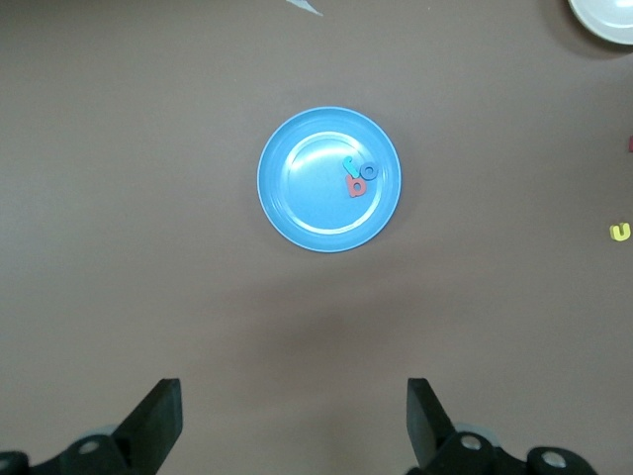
Estimate how far from the lens pixel (45, 249) is. (in cm)
=> 56.9 centimeters.
From the camera, how far is pixel (222, 97)? (in cm)
=> 53.4 centimeters.
For pixel (69, 440) and pixel (113, 65), whose distance to the camera is larger?
=> Pixel (69, 440).
Estimate the true distance between pixel (69, 440) and pixel (345, 212). (in cm)
=> 57.4 centimeters.
How far away from the viewer does pixel (390, 205) sit? (in cm)
=> 53.3 centimeters.
Estimate depth: pixel (411, 221). (in cm)
=> 55.6 centimeters.
